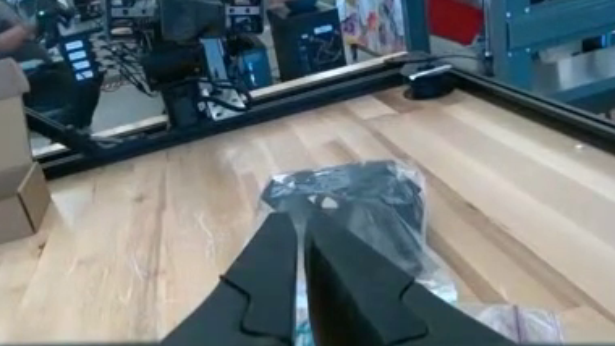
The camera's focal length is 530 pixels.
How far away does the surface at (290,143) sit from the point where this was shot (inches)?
26.2in
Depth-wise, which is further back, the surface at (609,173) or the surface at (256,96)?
the surface at (256,96)
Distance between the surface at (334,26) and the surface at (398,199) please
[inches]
80.4in
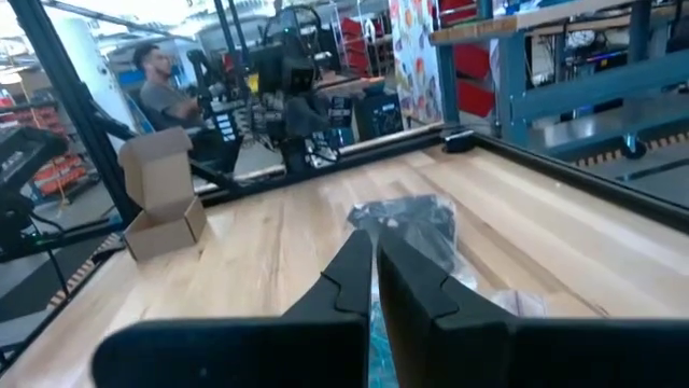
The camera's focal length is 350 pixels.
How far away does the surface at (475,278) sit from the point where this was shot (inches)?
13.9in
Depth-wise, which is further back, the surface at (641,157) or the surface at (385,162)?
the surface at (641,157)
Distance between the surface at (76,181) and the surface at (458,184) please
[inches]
182.3in
